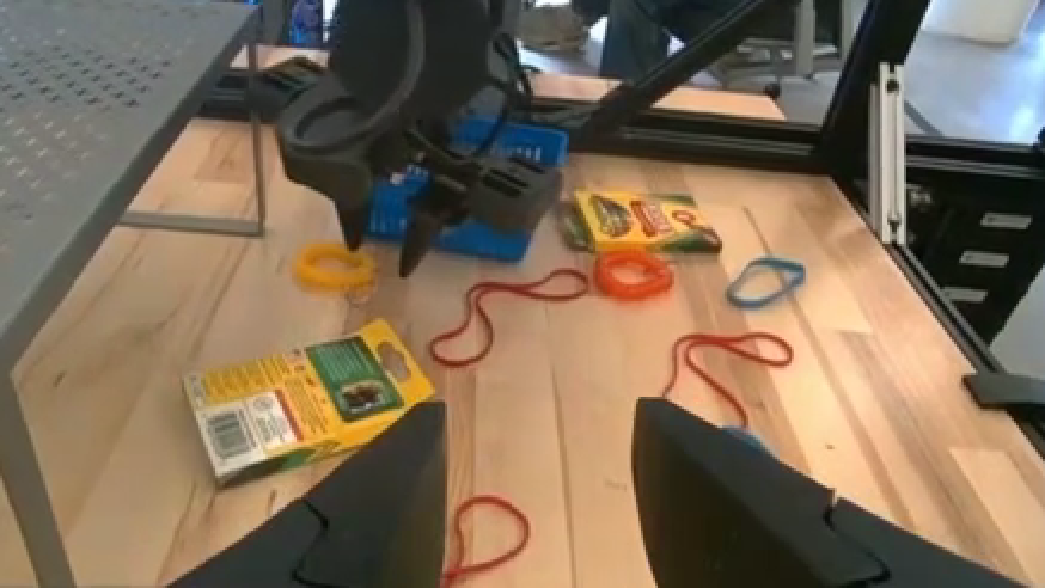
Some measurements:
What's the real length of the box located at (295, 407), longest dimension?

It's about 115 mm long.

